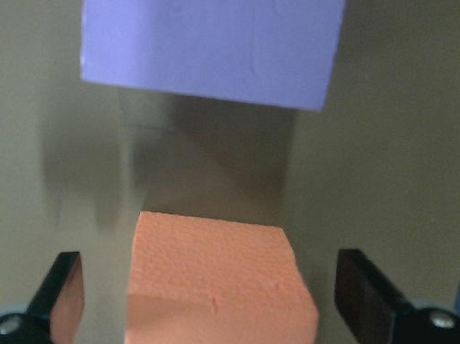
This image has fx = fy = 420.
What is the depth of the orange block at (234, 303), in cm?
12.4
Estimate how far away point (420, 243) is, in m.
0.179
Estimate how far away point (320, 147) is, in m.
0.169
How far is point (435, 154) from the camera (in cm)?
16.9
